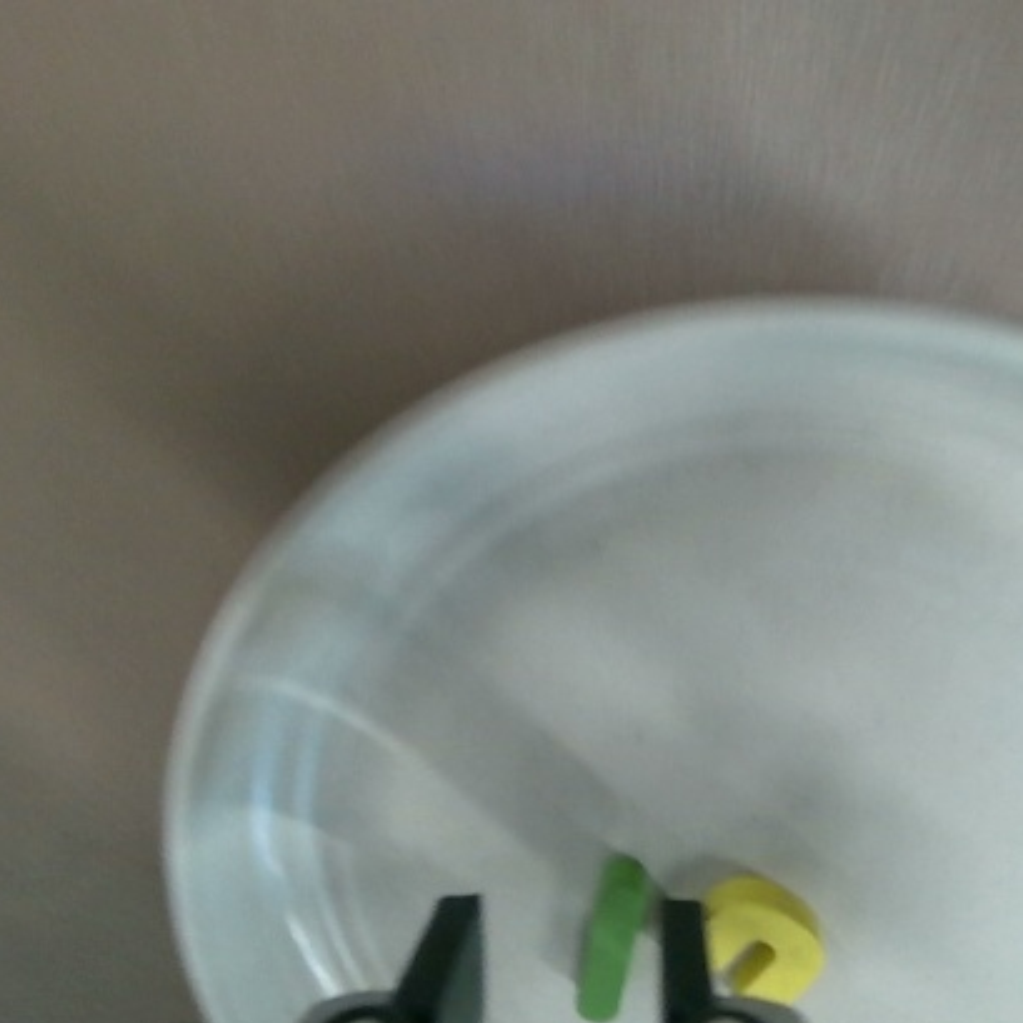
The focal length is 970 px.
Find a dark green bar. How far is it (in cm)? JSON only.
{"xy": [616, 936], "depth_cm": 17.3}
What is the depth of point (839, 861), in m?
0.174
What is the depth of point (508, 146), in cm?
14.2
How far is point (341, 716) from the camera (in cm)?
16.5
